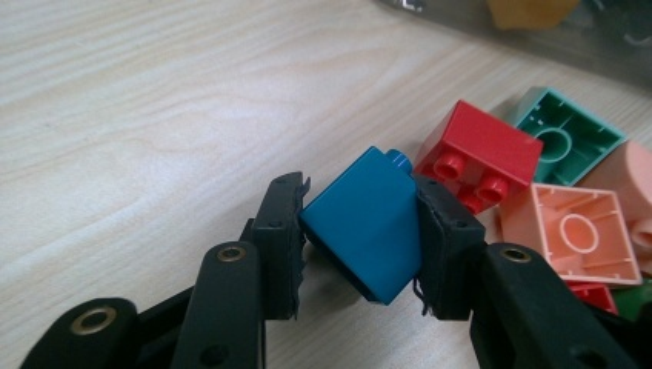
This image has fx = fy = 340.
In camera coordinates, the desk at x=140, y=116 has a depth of thirteen centimetres.
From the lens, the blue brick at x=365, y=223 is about nine centimetres away.
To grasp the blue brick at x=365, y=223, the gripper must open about three centimetres.
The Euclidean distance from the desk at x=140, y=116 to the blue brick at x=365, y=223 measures ten centimetres.
